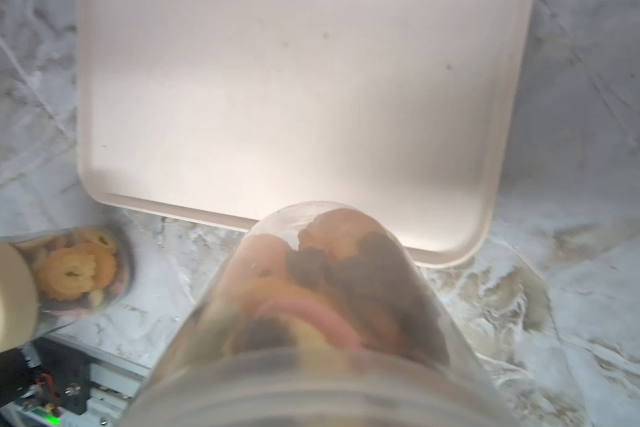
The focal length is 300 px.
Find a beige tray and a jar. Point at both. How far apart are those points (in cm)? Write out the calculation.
Beige tray: pixel (280, 79), depth ≈ 24.5 cm
Jar: pixel (14, 287), depth ≈ 22.4 cm
Gap across the image ≈ 24.6 cm
Depth gap = 24.5 - 22.4 = 2.1 cm
Straight-line distance = √(gap across the image² + depth gap²) = √(24.6² + 2.1²) = 24.7 cm
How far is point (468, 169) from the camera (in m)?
0.212
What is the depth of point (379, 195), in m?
0.231
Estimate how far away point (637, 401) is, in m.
0.200
